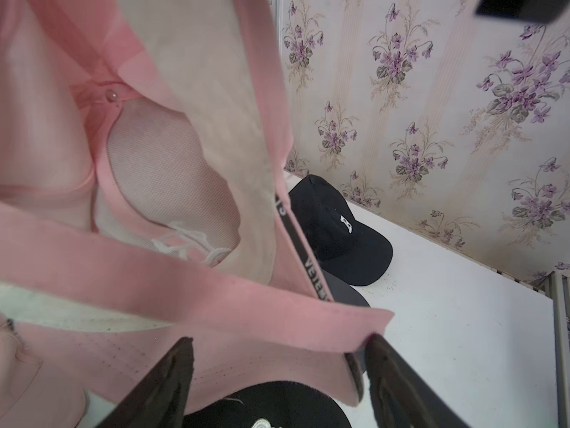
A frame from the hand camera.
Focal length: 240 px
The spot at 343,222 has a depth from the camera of 476 mm.
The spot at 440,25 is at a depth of 434 mm.
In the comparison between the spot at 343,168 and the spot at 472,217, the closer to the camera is the spot at 472,217.
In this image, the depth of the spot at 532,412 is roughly 326 mm.
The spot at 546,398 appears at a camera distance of 338 mm.
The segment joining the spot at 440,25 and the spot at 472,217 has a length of 371 mm.
